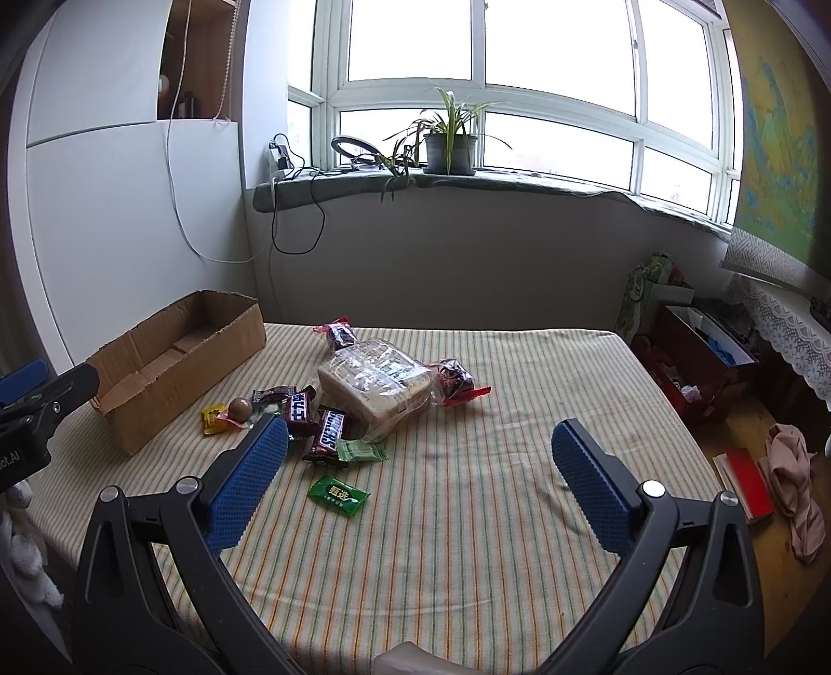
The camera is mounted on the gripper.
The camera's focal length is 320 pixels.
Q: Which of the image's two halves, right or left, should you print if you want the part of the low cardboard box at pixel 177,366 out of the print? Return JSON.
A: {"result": "right"}
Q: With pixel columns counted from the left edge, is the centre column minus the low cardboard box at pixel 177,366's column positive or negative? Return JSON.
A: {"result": "positive"}
